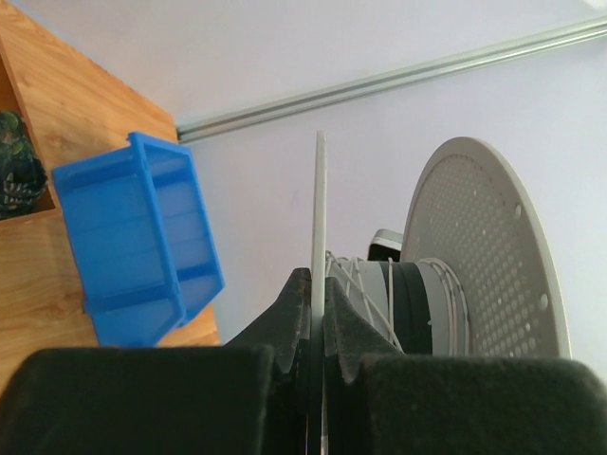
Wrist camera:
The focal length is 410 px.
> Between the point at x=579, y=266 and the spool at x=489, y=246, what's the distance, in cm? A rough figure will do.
About 85 cm.
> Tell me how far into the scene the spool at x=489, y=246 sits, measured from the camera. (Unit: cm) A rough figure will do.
The depth is 15 cm.
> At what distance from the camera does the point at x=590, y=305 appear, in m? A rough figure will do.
Looks like 0.82 m.
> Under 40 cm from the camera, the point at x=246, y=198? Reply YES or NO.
NO
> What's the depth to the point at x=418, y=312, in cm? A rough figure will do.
Roughly 17 cm.
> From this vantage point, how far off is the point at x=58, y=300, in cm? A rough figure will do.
43 cm.
